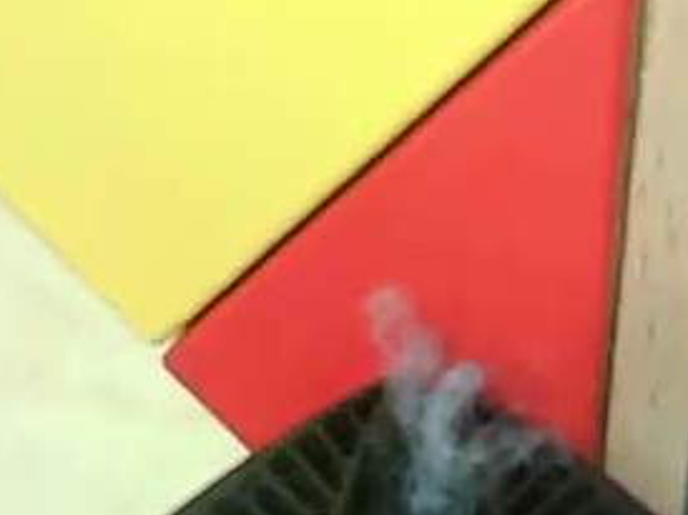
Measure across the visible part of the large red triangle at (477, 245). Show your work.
True span ≈ 3.5 cm
Edge pixels: (392, 149), (603, 386)
Span in the image = √((603 - 392)² + (386 - 149)²) = 317 px
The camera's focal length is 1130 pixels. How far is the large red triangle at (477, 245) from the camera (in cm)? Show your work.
Distance from the camera = focal length × true span / span in the image = 1130 × 3.5 / 317 = 12.5 cm
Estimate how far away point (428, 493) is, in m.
0.11
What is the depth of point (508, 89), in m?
0.12
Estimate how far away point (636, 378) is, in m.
0.12
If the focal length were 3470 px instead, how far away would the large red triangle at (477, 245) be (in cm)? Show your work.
Distance from the camera = focal length × true span / span in the image = 3470 × 3.5 / 317 = 38.3 cm
